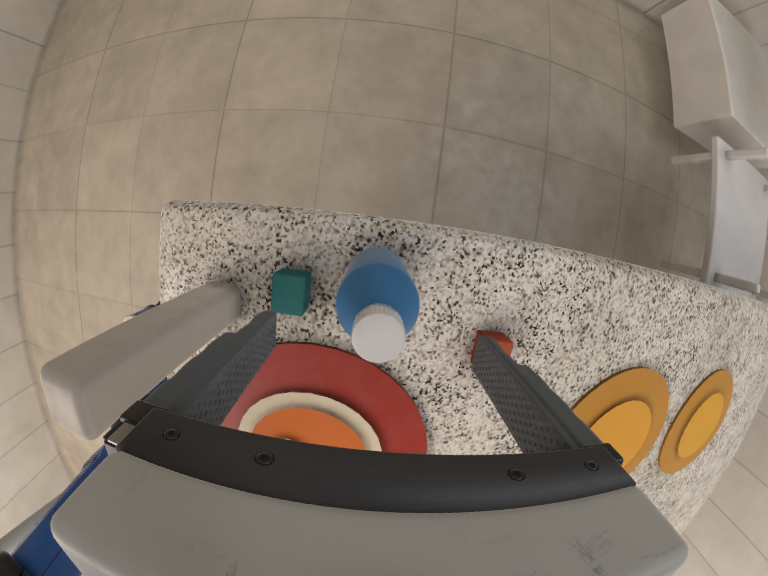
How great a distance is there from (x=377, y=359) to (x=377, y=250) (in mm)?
178

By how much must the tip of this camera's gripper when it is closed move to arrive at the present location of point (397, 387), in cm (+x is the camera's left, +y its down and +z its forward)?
(-2.3, 9.9, 22.5)

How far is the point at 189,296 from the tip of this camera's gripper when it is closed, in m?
0.241

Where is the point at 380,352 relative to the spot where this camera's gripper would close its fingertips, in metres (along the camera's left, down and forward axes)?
(-0.002, 0.003, -0.013)

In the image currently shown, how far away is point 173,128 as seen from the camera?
3.251 feet

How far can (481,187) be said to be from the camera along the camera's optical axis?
107.9 cm

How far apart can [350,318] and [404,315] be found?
3.8 centimetres

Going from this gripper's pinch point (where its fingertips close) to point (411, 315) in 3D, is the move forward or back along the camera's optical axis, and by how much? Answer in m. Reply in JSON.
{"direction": "forward", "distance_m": 0.037}

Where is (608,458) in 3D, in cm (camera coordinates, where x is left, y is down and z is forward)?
(-6.3, 4.8, 6.9)

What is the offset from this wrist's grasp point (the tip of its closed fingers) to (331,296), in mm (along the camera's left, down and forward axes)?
(61, -24, 204)

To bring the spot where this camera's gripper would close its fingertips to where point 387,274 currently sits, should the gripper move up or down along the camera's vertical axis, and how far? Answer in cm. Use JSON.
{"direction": "up", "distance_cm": 4.4}

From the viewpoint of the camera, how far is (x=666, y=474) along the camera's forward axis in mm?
533

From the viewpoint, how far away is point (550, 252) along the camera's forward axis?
0.407m

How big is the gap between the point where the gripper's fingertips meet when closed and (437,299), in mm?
222

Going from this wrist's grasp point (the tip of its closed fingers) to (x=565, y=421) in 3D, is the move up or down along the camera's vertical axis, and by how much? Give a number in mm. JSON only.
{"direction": "down", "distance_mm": 17}

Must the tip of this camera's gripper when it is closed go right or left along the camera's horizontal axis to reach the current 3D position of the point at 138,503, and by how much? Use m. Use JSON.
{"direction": "left", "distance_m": 0.040}

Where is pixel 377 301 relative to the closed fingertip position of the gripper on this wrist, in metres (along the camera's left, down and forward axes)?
(0.000, -0.026, 0.013)

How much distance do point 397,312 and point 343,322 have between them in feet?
0.189

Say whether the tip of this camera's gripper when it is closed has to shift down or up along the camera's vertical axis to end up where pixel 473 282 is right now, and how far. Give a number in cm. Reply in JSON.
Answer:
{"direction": "up", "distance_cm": 4.2}

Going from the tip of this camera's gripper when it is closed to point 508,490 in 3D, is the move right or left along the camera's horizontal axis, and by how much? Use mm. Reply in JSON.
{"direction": "right", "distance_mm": 32}
